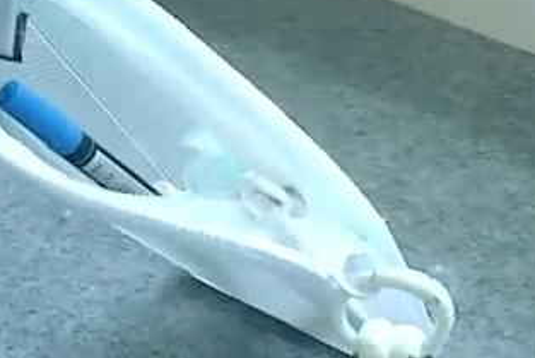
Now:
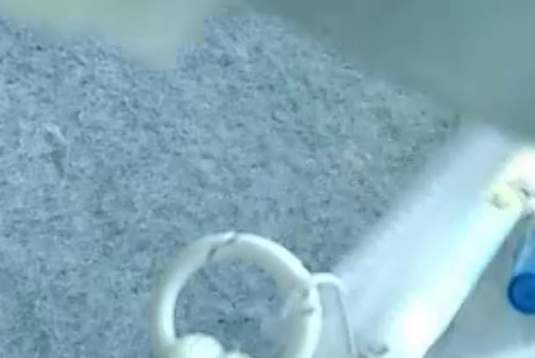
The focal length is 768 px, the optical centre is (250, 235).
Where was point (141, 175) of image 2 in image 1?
out of view
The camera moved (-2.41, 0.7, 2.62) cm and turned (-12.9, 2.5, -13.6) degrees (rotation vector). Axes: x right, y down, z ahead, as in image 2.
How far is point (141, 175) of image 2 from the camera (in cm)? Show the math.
In image 1: out of view, so can't triangulate
Depth by eye ≈ 28.7 cm
